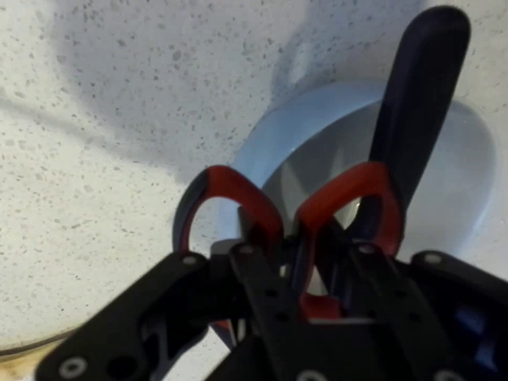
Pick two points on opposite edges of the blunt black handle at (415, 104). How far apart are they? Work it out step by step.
Real size ≈ 3.0 cm
Edge pixels: (384, 95), (445, 114)
Size in the image = sqrt((445 - 384)^2 + (114 - 95)^2) = 64 px
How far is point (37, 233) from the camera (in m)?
0.244
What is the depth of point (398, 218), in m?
0.158
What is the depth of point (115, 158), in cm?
23.3
